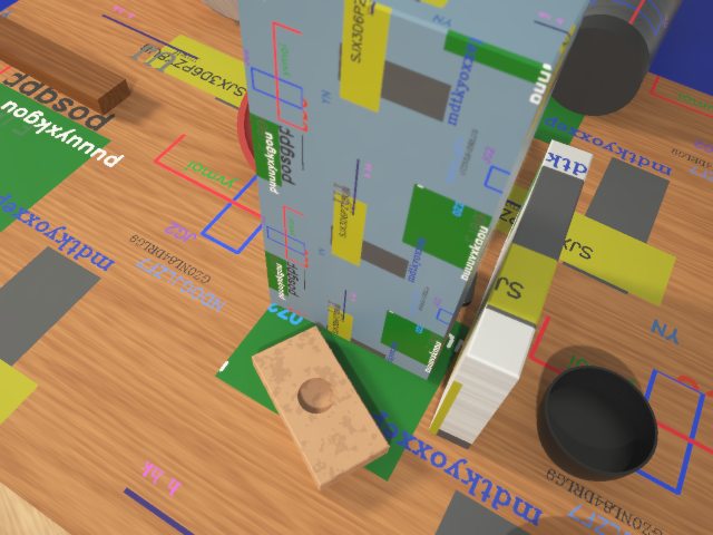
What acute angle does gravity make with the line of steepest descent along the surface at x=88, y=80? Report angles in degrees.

90

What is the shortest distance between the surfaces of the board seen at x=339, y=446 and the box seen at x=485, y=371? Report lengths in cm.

1.9

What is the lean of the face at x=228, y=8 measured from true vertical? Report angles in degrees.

0

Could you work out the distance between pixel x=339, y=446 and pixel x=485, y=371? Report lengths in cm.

7.4

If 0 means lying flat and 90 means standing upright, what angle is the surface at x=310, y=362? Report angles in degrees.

0

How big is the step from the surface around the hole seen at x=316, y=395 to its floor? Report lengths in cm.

0.4

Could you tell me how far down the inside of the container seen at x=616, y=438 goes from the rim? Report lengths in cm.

1.4

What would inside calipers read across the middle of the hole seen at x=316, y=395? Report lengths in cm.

1.5

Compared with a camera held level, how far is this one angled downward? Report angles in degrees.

56

